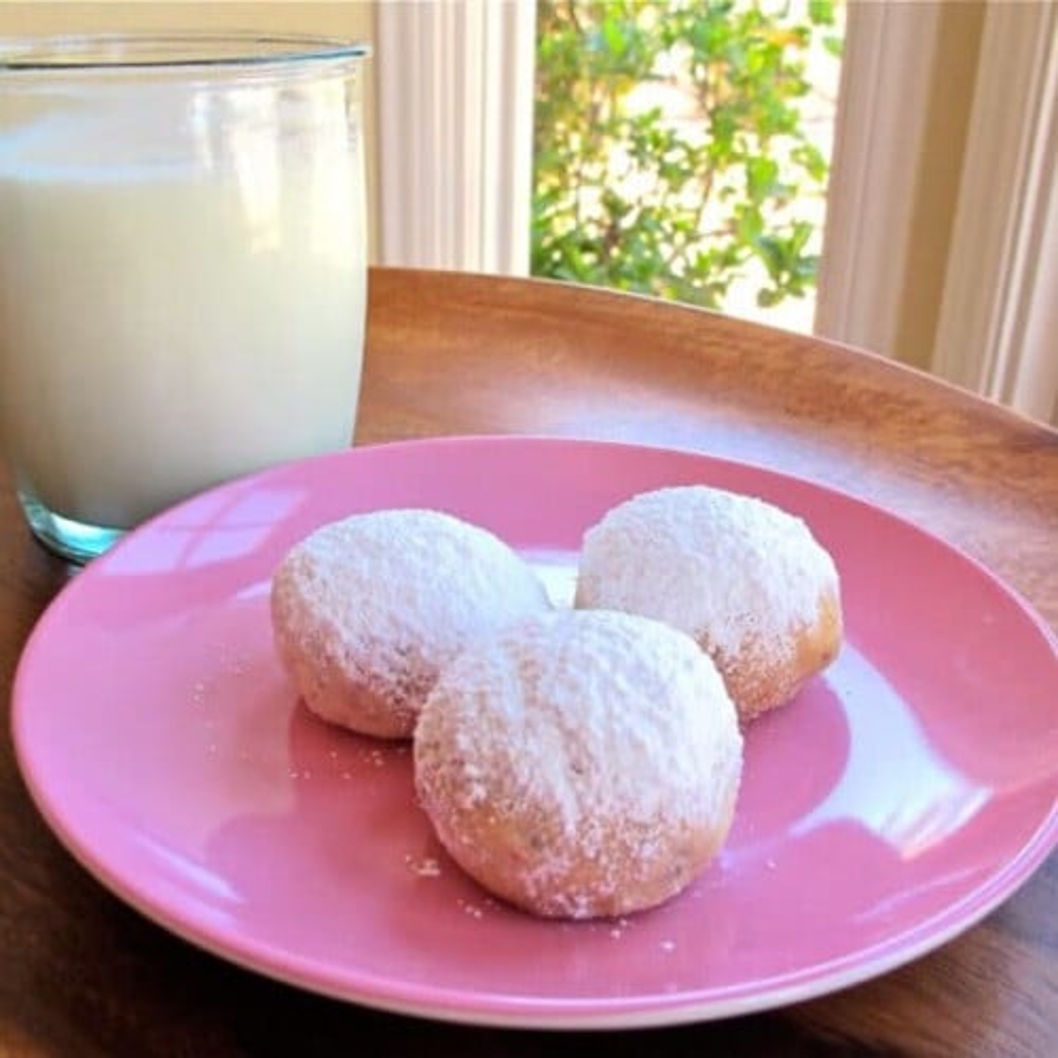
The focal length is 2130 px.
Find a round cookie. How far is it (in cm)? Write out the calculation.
Position in the image: (580, 762)
Endpoints: (415, 767), (741, 762)
Size in the image = √((741 - 415)² + (767 - 762)²) = 326 px
Real size ≈ 4.7 cm
Distance = focal length · real size / size in the image = 2130 · 4.7 / 326 = 30.7 cm
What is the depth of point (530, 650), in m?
0.32
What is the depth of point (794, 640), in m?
0.35
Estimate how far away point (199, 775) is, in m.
0.33
